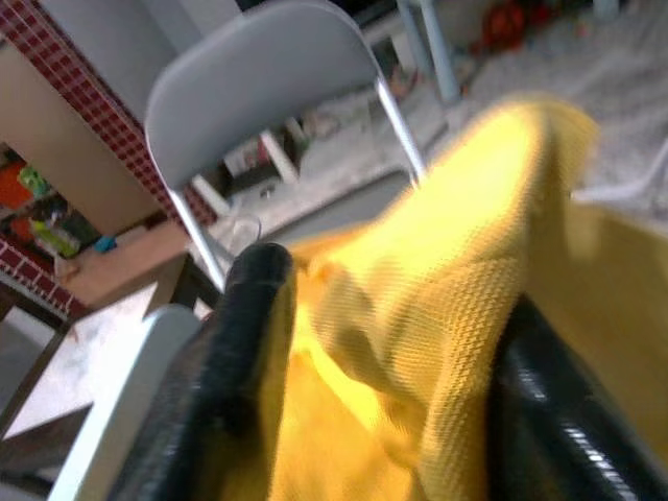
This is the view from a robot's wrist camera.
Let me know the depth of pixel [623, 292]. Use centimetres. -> roughly 10.3 centimetres
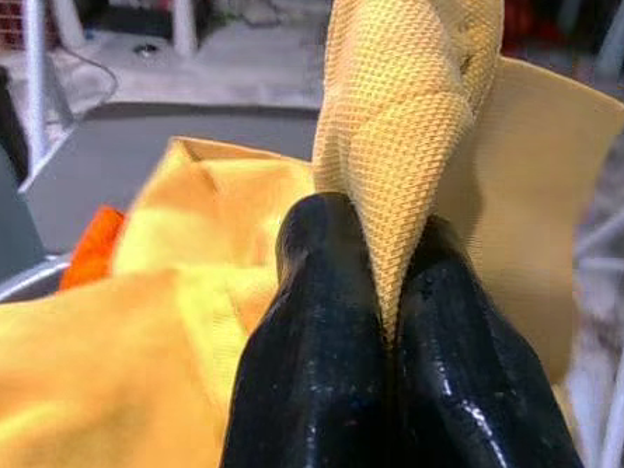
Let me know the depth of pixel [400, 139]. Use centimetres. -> roughly 6.9 centimetres
